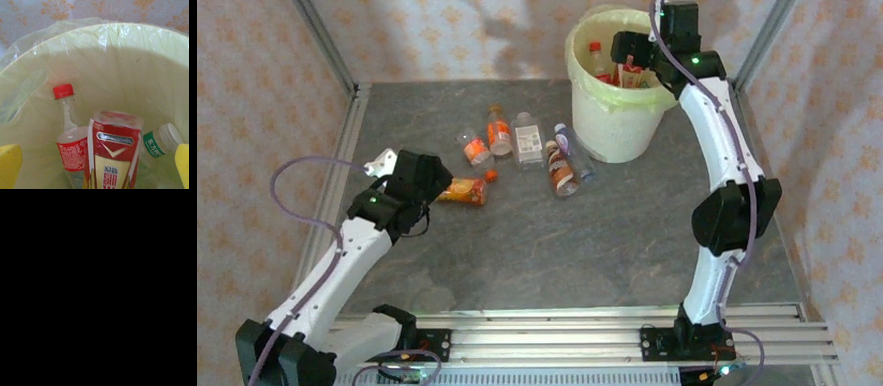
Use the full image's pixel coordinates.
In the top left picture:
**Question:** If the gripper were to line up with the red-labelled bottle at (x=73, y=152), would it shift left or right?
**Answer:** left

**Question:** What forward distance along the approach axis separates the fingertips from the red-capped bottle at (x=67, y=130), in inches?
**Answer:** about 4.6 inches

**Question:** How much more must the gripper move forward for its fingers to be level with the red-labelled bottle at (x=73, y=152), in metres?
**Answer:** about 0.090 metres

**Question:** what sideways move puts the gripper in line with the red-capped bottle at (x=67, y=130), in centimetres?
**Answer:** 4.7 centimetres to the left

